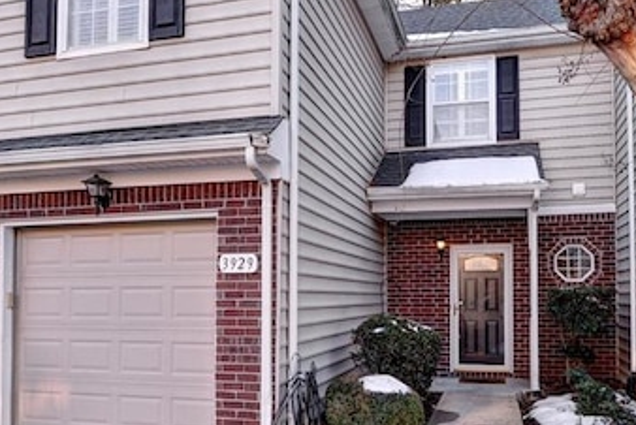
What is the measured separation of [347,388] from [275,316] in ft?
3.37

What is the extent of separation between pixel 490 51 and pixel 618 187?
2.71m

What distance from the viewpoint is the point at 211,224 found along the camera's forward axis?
5702 mm

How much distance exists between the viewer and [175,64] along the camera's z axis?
19.0ft

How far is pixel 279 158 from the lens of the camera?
5.27 m

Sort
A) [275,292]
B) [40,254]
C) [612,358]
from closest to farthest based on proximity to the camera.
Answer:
1. [275,292]
2. [40,254]
3. [612,358]

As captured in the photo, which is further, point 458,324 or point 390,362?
point 458,324

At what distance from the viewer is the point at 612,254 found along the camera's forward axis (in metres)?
8.47

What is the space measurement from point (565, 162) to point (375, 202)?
289 cm

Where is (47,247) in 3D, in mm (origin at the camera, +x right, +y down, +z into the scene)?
(-2668, 354, 6339)

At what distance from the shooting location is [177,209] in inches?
223

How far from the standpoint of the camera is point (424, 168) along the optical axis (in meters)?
8.93

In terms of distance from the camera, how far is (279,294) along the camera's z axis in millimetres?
5328

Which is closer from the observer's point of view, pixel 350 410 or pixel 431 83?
pixel 350 410

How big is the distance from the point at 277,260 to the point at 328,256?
4.67 feet

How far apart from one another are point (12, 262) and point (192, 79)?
104 inches

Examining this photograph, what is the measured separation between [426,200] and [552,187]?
2.03 metres

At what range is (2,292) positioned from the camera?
20.6ft

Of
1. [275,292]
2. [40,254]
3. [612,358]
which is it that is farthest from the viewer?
[612,358]

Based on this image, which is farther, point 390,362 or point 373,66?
point 373,66

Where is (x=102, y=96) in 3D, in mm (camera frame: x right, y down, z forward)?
(-2025, -1087, 6050)

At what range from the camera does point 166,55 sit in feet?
19.2

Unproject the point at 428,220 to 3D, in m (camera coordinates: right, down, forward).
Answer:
(1.69, 0.14, 9.39)
